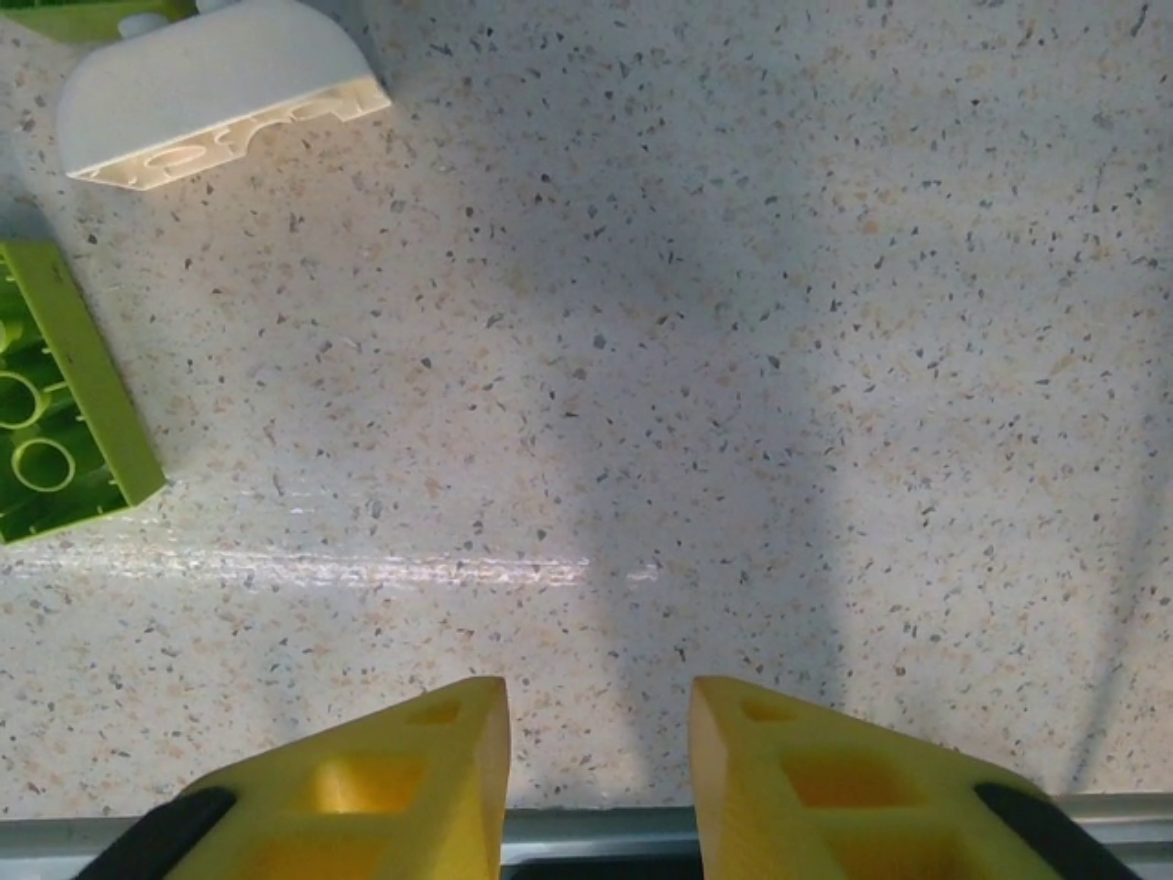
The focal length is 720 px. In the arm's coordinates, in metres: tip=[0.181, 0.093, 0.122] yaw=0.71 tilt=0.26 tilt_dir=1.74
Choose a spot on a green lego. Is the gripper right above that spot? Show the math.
Green lego: at (79, 462)
Where the gripper would land: (542, 478)
Error right in the image ≈ -0.110 m
Error up in the image ≈ 0.015 m
Image right, in the arm's axes = (cos(yaw), sin(yaw)) = (cos(0.71), sin(0.71)) = (0.758, 0.652)
Image up, in the arm's axes = (-sin(yaw), cos(yaw)) = (-0.652, 0.758)
Move = error right · image right + error up · image up = -0.110 · (0.758, 0.652) + 0.015 · (-0.652, 0.758) = (-0.093, -0.060) m
New position = tip + move = (0.181, 0.093) + (-0.093, -0.060) = (0.088, 0.033) m
Distance to move = √((-0.093)² + (-0.060)²) = 0.111 m
Lined up (within 0.02 m)? 0.111 ≥ 0.02, so no
